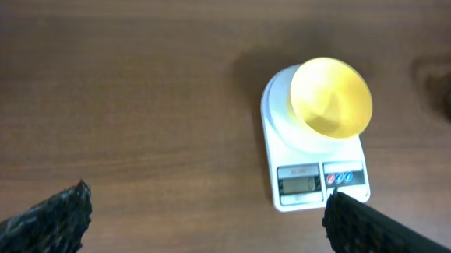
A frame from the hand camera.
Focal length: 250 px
Query: How far sideways must you move the gripper to be aligned with the yellow scoop? Tell me briefly.
Result: 7.2 inches right, roughly.
Query: Moving forward 4 inches along where it's aimed, does the hand stay short of the scale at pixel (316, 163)?
Result: Yes.
Query: Gripper needs to go left or right to reach the scale? Tell me briefly.
Result: The scale? right.
Query: how far forward along the gripper's axis is the yellow scoop relative to the finger tips
Tell me briefly.
Result: 11.3 inches from the fingertips.
